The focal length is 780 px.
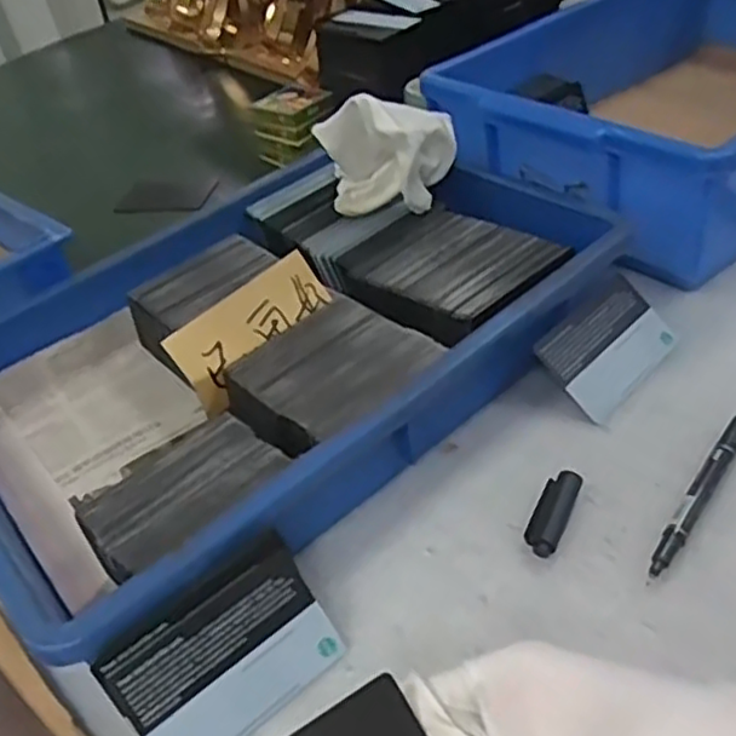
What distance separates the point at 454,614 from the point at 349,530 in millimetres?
69

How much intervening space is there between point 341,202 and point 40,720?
0.33 metres

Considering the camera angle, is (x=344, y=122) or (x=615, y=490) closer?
(x=615, y=490)

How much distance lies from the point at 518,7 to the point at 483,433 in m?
0.46

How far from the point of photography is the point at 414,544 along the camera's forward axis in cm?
37.3

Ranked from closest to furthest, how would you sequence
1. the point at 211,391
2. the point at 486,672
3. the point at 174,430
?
the point at 486,672
the point at 211,391
the point at 174,430

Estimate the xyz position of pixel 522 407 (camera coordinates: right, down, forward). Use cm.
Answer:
(8.4, 2.1, 42.6)

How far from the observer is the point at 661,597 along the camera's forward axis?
33.6 cm

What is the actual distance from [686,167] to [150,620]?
1.157 ft

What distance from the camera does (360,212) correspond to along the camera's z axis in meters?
0.49

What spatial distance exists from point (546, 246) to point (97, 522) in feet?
0.91

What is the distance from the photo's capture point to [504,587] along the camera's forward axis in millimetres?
349

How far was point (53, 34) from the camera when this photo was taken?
4.854ft

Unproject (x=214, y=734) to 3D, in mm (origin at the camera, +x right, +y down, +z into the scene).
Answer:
(-61, 147, 314)

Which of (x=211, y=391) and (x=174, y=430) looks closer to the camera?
(x=211, y=391)

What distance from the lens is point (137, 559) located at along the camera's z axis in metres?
0.32

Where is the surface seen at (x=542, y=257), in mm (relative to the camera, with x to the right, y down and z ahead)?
(97, -62, 435)

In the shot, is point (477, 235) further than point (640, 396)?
Yes

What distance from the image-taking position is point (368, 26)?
64.2 centimetres

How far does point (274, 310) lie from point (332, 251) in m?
0.07

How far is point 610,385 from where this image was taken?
0.42 meters

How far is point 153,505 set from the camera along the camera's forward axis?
1.127 feet

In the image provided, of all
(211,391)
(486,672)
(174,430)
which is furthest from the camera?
(174,430)
